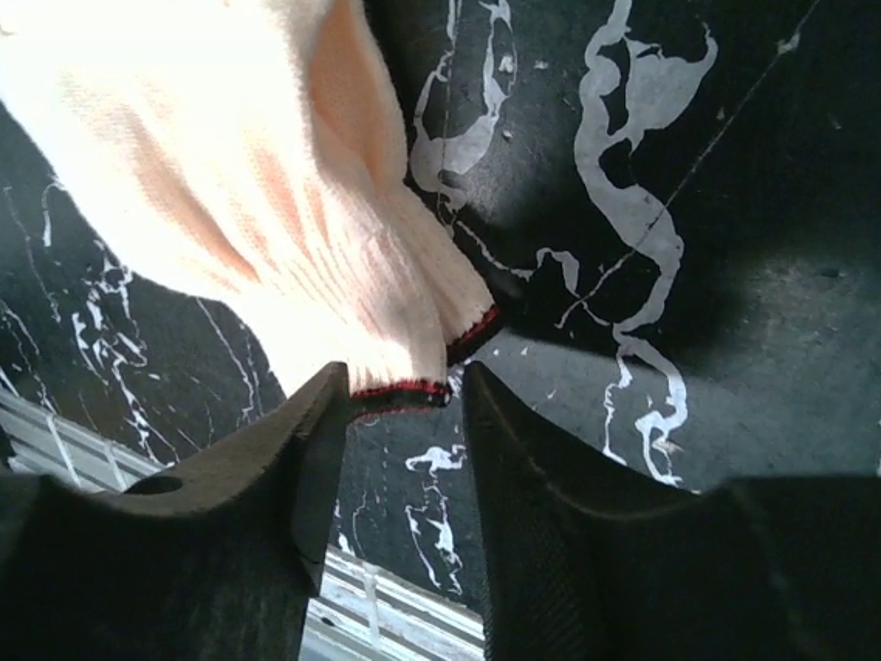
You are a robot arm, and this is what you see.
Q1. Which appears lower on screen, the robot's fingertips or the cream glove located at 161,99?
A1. The robot's fingertips.

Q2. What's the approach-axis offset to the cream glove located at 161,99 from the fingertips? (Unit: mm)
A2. 53mm.

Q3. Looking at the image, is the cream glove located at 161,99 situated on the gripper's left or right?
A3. Left.

